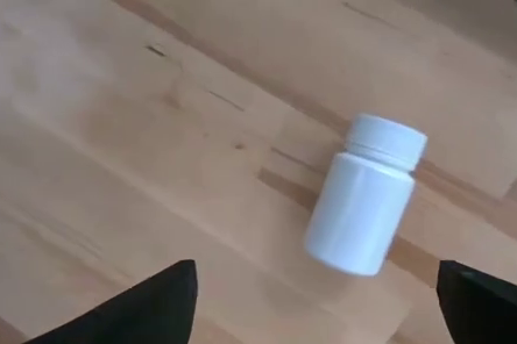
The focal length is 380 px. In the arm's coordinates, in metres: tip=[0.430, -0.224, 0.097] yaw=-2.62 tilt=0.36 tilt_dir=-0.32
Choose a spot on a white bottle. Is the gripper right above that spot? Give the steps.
White bottle: at (369, 184)
Spot straight below the gripper: (345, 239)
Error right in the image ~ 0.010 m
Error up in the image ~ 0.024 m
Image right, in the arm's axes = (cos(yaw), sin(yaw)) = (cos(-2.62), sin(-2.62)) = (-0.867, -0.498)
Image up, in the arm's axes = (-sin(yaw), cos(yaw)) = (0.498, -0.867)
Move = error right * image right + error up * image up = 0.010 * (-0.867, -0.498) + 0.024 * (0.498, -0.867) = (0.003, -0.026) m
New position = tip + move = (0.430, -0.224) + (0.003, -0.026) = (0.433, -0.250) m
Length of the move = sqrt(0.003**2 + (-0.026)**2) = 0.026 m
Lined up (within 0.02 m)? 0.026 >= 0.02, so no
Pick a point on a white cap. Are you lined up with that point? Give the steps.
White cap: at (386, 141)
Spot straight below the gripper: (345, 239)
Error right in the image ~ 0.017 m
Error up in the image ~ 0.043 m
Image right, in the arm's axes = (cos(yaw), sin(yaw)) = (cos(-2.62), sin(-2.62)) = (-0.867, -0.498)
Image up, in the arm's axes = (-sin(yaw), cos(yaw)) = (0.498, -0.867)
Move = error right * image right + error up * image up = 0.017 * (-0.867, -0.498) + 0.043 * (0.498, -0.867) = (0.007, -0.046) m
New position = tip + move = (0.430, -0.224) + (0.007, -0.046) = (0.437, -0.270) m
Length of the move = sqrt(0.007**2 + (-0.046)**2) = 0.047 m
Lined up (within 0.02 m)? 0.047 >= 0.02, so no
